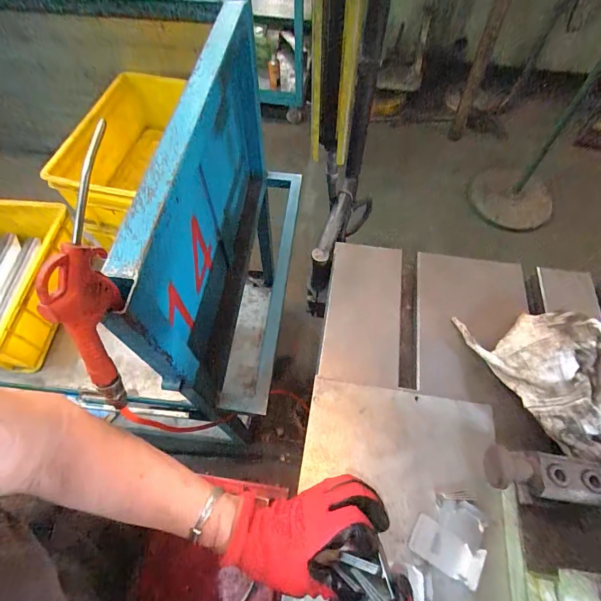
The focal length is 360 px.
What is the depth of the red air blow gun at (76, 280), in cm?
29.6
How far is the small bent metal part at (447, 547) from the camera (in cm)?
35.5
